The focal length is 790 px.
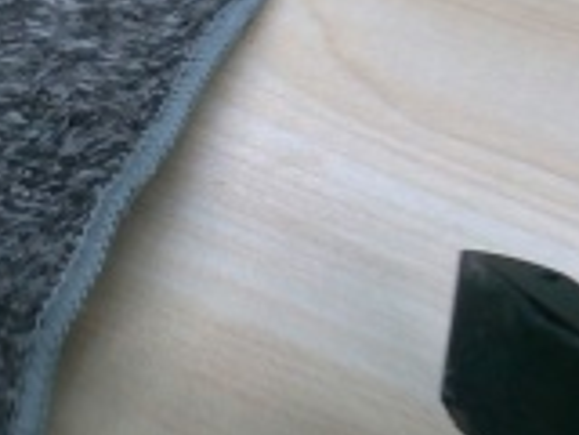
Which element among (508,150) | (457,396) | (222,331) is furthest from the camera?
(508,150)

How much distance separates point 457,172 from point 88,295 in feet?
0.224

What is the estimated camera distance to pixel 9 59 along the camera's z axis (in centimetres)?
14.4

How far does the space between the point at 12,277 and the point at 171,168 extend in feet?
0.113

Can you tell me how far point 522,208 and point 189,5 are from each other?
0.236ft

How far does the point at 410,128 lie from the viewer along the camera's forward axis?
5.92 inches

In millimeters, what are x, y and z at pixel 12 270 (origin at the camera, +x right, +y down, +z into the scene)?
(-47, 9, 129)

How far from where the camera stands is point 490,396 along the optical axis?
9.5 centimetres

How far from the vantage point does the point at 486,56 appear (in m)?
0.159

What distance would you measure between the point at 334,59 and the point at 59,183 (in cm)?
5.7

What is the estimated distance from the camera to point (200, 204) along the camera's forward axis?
13.9cm

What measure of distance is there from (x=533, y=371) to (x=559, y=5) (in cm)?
9.9

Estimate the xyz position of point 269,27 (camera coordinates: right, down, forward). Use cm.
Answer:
(-0.5, -3.7, 15.6)

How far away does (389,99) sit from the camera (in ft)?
0.500

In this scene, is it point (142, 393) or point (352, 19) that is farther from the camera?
point (352, 19)

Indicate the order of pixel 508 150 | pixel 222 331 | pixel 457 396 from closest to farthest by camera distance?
pixel 457 396 → pixel 222 331 → pixel 508 150

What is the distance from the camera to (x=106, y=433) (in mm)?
121

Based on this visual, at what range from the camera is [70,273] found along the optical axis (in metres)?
0.130

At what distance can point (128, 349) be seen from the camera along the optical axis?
0.127 m

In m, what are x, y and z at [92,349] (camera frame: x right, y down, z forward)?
(-0.033, 0.022, 0.126)

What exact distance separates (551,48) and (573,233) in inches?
1.48

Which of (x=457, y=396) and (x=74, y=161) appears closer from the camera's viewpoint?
(x=457, y=396)

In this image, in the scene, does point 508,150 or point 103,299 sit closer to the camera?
point 103,299
